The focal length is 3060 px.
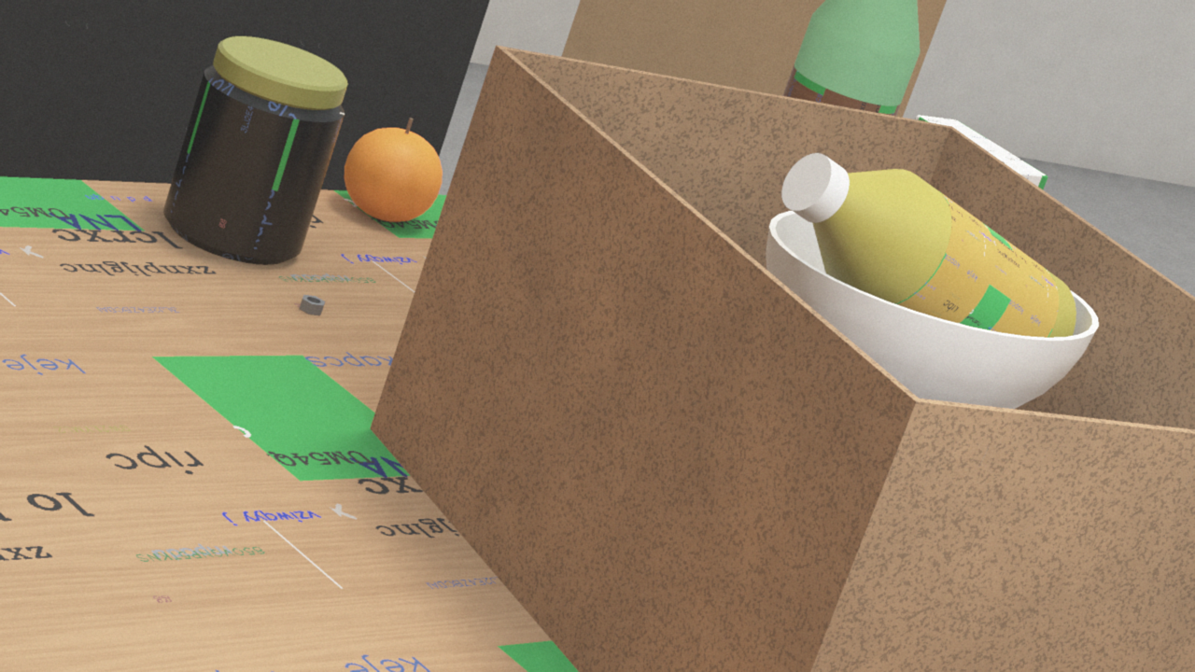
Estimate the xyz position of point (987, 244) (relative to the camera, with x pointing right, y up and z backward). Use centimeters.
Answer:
(18.7, 4.4, -147.4)

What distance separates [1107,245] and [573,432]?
32.3cm

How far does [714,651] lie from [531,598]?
6.10 inches

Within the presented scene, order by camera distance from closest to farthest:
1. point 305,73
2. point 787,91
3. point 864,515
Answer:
point 864,515 → point 305,73 → point 787,91

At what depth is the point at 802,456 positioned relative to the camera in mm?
1304

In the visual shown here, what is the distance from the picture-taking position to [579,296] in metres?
1.47

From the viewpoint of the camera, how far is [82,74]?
2157mm

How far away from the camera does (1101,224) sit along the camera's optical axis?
5.90 metres

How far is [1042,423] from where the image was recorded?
128.2 centimetres

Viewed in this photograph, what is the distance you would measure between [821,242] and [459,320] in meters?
0.21

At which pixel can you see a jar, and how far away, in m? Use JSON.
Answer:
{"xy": [256, 151], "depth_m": 1.767}

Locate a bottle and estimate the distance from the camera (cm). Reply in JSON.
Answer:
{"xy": [924, 251], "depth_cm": 144.1}

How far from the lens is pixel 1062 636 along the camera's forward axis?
4.417ft

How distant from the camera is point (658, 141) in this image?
1624mm

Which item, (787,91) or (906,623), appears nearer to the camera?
(906,623)

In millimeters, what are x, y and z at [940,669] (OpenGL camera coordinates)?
(148, -144, -1320)

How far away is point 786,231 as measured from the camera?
1535mm

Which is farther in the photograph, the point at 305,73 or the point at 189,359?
the point at 305,73

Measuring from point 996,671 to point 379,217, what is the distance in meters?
0.72
